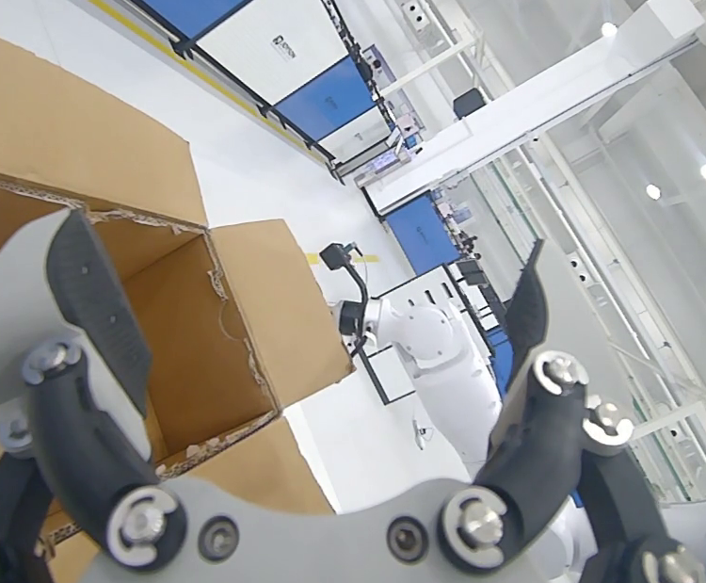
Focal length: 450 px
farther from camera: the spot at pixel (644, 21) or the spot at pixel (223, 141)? spot at pixel (644, 21)
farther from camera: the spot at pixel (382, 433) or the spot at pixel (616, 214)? spot at pixel (616, 214)
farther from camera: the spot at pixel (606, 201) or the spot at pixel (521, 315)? spot at pixel (606, 201)
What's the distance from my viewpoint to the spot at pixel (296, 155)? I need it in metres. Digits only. 4.46
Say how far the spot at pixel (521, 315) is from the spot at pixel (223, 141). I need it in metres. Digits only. 3.03
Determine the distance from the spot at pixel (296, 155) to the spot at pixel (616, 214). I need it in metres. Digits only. 5.07
